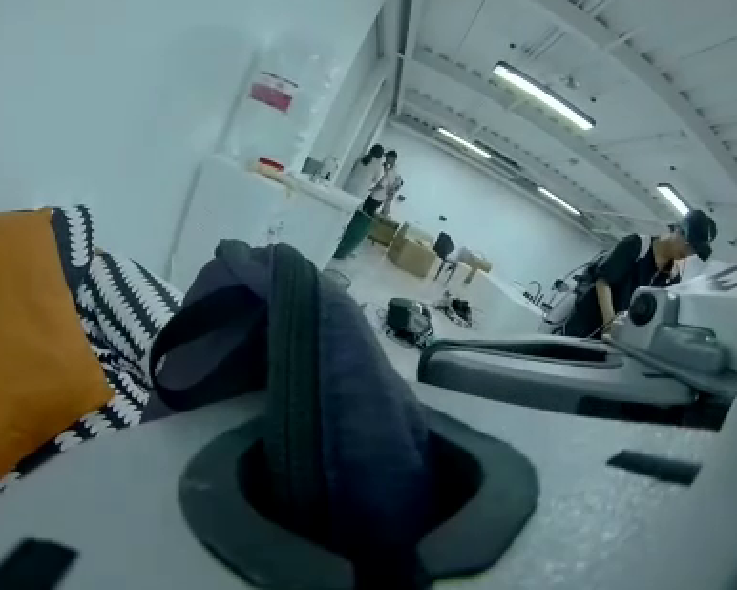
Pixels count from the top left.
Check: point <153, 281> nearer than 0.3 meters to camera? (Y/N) N
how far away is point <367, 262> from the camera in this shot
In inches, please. 158.7
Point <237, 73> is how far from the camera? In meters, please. 0.733
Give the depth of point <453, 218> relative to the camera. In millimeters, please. 5091
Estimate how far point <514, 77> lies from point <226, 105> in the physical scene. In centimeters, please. 271.8
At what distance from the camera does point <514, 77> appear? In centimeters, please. 211.9
